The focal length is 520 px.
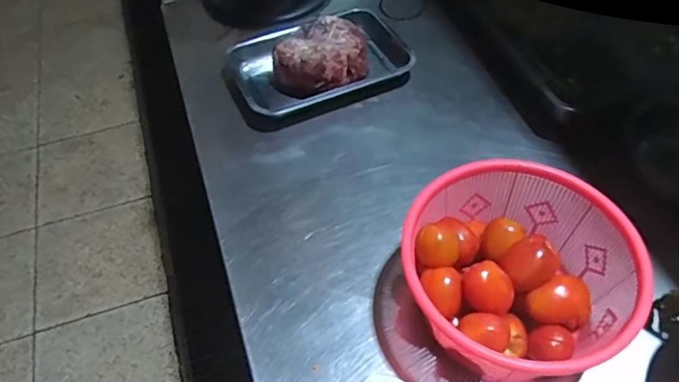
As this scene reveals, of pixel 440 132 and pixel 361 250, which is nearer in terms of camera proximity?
pixel 361 250

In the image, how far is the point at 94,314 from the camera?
1.496m

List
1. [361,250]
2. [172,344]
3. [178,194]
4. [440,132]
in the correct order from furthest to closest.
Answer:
[178,194] → [172,344] → [440,132] → [361,250]

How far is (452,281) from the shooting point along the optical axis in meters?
0.578

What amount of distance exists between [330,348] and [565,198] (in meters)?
0.341

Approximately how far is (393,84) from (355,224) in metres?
0.290

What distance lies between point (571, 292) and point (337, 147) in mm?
396

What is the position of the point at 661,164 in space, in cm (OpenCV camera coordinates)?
(46.9, -3.9, 74.8)

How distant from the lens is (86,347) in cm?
143.7

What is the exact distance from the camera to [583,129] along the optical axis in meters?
0.784

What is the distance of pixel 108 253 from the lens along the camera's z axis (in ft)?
5.290

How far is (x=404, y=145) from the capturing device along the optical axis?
2.671 ft

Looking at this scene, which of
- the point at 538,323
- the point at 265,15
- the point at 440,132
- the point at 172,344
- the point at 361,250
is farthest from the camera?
the point at 172,344

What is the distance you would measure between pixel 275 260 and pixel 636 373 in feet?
1.510

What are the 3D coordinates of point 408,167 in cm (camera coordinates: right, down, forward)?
(10.4, -3.5, 78.5)

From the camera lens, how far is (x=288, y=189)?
2.483ft

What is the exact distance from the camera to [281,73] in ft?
2.884

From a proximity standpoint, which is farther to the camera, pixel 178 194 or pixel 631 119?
pixel 178 194

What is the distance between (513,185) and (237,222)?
0.375 m

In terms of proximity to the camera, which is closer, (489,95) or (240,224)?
(240,224)

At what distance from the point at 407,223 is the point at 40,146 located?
1749 mm

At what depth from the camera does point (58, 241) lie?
1.649 metres

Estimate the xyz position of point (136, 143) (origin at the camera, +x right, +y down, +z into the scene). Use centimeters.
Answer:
(-74.6, -17.4, 191.1)
